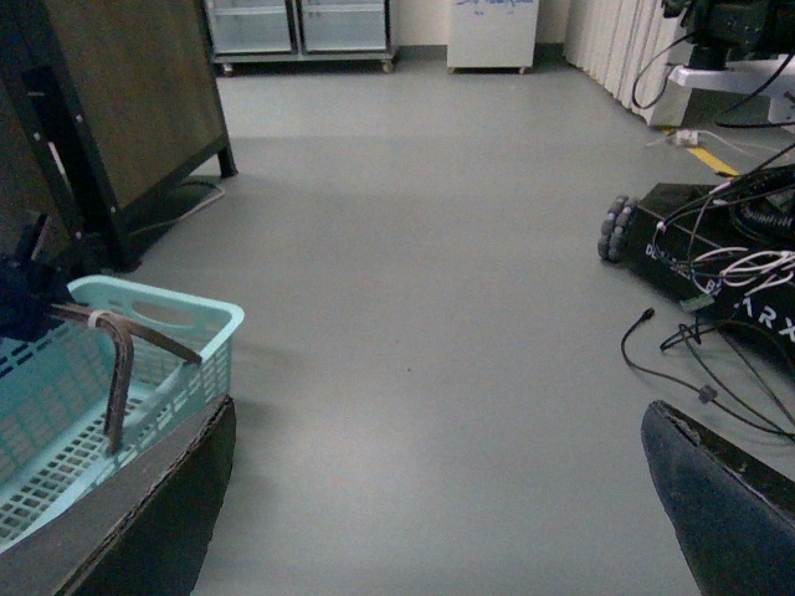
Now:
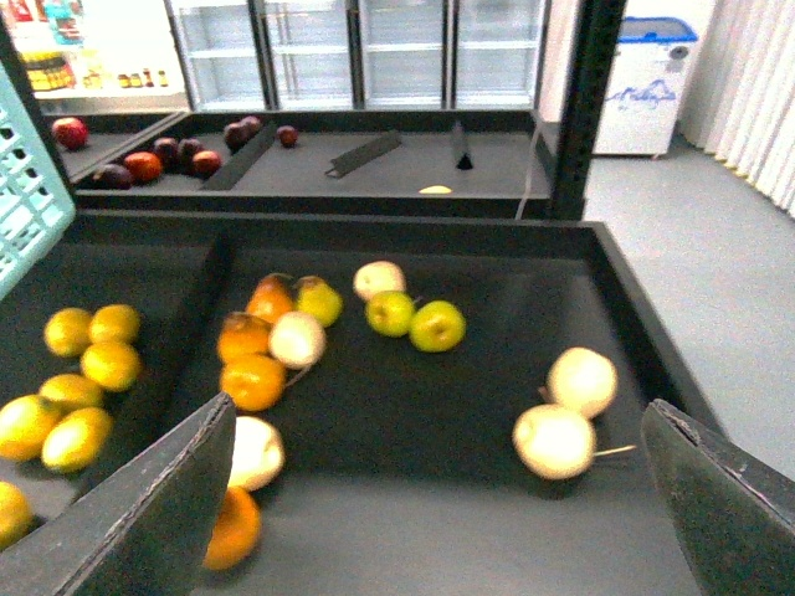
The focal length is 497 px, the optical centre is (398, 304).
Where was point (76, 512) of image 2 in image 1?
on the gripper
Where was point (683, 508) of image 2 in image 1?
on the gripper
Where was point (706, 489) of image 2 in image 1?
on the gripper
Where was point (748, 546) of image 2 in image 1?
on the gripper
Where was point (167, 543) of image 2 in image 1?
on the gripper
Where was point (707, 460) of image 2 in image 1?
on the gripper
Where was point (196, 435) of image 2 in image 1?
on the gripper
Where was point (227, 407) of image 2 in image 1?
on the gripper
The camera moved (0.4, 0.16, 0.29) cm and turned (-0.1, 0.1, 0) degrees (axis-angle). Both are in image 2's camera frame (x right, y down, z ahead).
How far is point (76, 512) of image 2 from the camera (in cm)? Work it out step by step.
Same point in image 1: it moves with the camera, so can't triangulate
Depth by eye ≈ 6.7 cm
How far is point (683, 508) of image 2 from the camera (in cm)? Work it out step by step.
Same point in image 1: it moves with the camera, so can't triangulate
Depth by eye ≈ 8.7 cm
